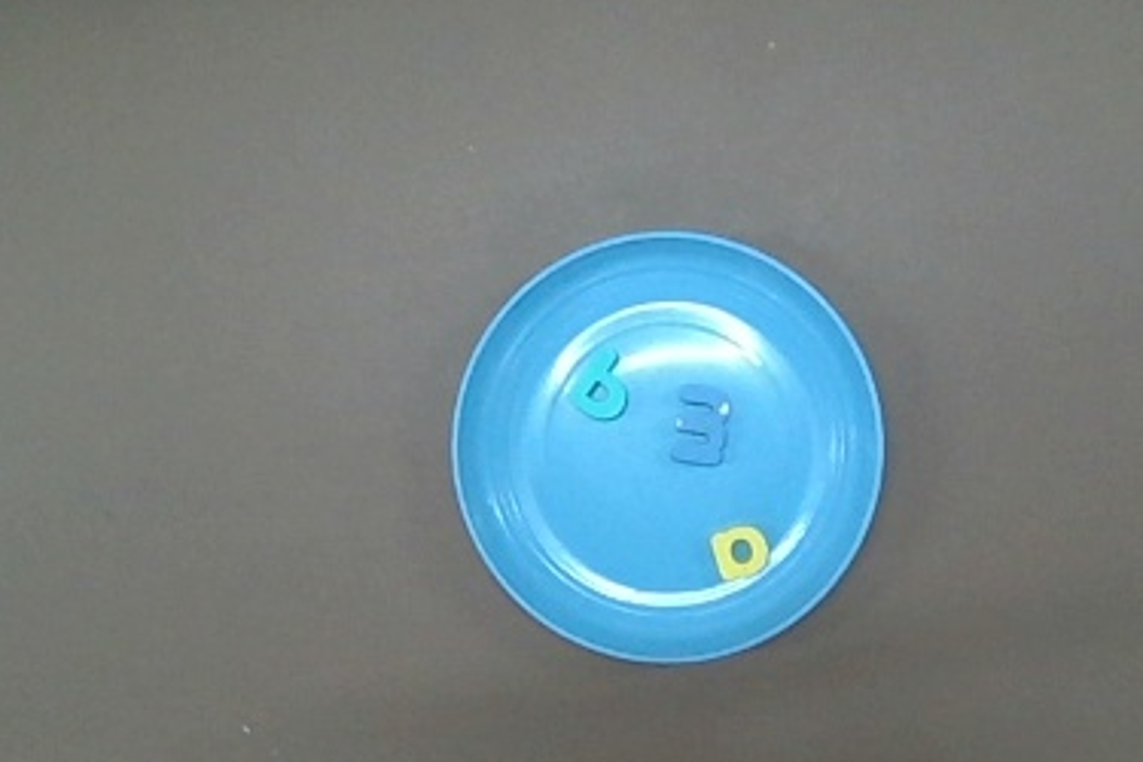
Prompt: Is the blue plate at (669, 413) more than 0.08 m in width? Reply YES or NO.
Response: YES

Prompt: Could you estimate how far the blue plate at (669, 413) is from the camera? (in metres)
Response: 0.556

